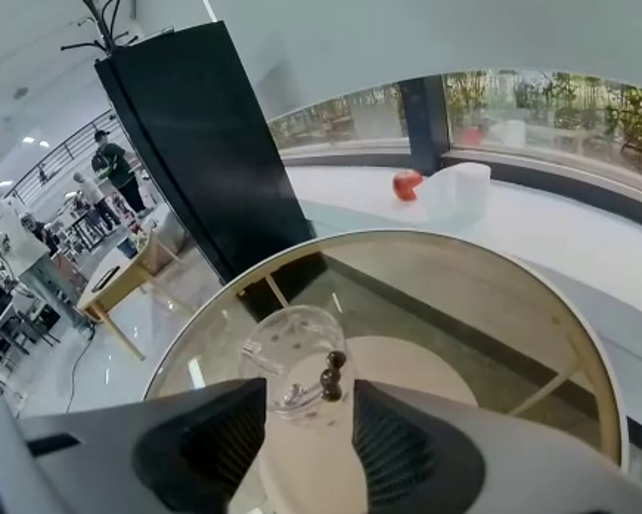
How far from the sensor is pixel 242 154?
66.1 centimetres

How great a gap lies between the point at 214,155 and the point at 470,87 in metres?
0.800

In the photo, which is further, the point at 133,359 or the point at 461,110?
the point at 133,359

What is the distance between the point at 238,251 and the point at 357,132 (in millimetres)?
849

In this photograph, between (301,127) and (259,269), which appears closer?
(259,269)

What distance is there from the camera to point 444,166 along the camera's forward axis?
0.625 metres

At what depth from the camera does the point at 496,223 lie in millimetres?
408

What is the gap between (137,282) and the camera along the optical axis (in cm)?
88.7

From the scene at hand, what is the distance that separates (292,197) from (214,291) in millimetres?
823

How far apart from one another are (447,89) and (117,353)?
218.2cm

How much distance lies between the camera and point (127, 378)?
918 millimetres

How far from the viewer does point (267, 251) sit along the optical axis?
83.7 centimetres

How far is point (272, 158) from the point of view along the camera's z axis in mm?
729

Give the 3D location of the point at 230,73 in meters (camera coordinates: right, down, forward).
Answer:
(-0.265, -0.562, 0.547)

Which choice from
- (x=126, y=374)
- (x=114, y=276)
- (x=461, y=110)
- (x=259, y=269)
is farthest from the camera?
(x=126, y=374)

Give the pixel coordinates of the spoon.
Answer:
[332,369]

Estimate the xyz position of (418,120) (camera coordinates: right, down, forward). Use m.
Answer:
(0.275, -0.389, 0.560)

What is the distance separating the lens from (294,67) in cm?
67.4

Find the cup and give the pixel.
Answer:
(290, 341)
